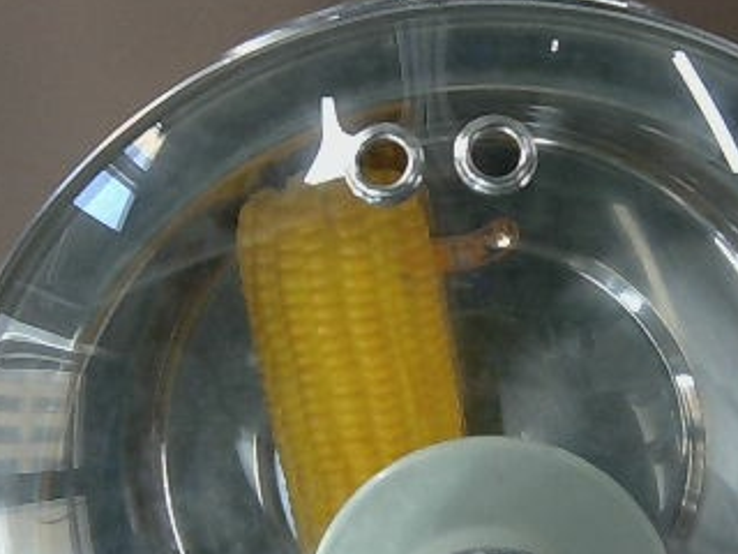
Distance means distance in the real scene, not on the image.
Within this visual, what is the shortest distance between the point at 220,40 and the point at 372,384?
144mm

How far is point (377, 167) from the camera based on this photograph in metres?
0.254

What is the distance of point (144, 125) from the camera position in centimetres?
22.4

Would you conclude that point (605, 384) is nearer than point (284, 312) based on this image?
No

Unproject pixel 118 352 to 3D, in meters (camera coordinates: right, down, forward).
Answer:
(-0.058, 0.017, 0.254)

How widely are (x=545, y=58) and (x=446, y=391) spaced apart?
0.314 ft

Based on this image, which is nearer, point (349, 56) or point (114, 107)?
point (349, 56)

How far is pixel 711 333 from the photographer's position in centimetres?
28.4

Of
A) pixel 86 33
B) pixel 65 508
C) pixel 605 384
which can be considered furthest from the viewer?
pixel 86 33

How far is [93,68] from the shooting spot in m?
0.360

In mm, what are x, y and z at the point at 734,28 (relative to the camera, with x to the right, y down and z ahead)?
(119, -81, 339)

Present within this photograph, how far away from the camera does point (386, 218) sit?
0.874 ft

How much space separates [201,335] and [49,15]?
0.149m

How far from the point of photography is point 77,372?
0.815 ft

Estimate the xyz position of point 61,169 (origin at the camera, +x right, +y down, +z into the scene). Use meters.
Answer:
(-0.103, -0.036, 0.365)

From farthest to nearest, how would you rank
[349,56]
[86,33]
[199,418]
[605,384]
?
[86,33]
[605,384]
[199,418]
[349,56]

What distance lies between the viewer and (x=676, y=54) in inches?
8.48

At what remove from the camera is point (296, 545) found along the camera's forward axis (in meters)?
0.290

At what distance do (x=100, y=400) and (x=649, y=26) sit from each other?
15.0 centimetres

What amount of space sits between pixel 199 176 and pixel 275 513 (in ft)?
0.330

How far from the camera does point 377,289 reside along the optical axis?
0.267 metres

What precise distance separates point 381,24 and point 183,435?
4.70 inches

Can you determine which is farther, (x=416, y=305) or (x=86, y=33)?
(x=86, y=33)
